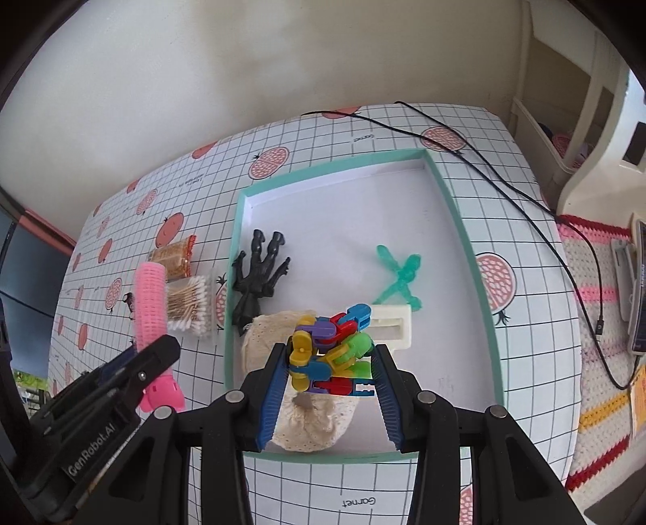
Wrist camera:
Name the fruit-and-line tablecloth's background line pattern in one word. Grid
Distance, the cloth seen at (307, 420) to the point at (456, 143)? The distance is about 368 millimeters.
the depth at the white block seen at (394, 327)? I'd say 185 millimeters.
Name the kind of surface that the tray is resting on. A table with a patterned tablecloth
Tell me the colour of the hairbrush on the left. The hairbrush is pink.
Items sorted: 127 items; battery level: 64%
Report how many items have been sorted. 127 items have been sorted.
